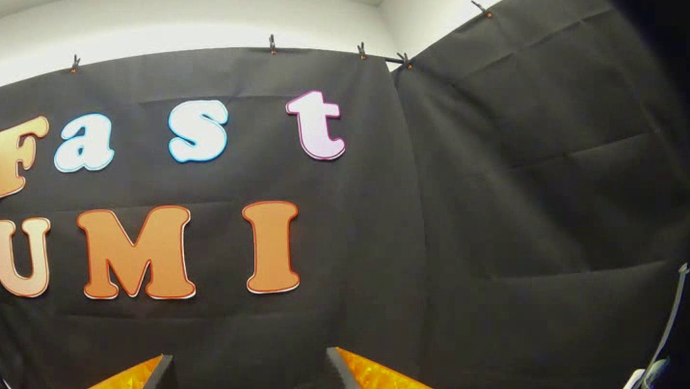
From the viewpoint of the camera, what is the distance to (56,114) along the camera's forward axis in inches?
31.87

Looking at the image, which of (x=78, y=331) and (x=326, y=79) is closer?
(x=78, y=331)

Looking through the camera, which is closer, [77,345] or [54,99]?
[77,345]

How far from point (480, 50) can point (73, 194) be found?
157.3 centimetres

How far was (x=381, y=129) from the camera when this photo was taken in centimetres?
120.6

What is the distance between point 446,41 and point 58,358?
2.060 m

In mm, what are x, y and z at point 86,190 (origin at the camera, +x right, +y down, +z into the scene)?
(-828, -43, 781)

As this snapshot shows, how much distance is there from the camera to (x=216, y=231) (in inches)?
34.71

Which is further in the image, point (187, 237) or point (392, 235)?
point (392, 235)

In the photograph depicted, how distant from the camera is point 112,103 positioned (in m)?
0.898

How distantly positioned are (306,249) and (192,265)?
35.8 cm

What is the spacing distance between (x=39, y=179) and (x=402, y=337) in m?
1.468

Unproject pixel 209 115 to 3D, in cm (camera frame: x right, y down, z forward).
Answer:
(-44.6, -32.7, 99.2)

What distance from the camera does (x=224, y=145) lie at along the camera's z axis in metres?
0.973

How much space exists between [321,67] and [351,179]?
1.886 ft

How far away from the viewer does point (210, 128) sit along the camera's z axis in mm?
977

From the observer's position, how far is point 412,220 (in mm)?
1127

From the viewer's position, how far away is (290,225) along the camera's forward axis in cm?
96.4

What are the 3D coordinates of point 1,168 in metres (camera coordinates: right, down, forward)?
(-1.268, -0.187, 0.664)

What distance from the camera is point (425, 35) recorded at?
1.819 metres

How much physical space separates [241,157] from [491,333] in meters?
1.041
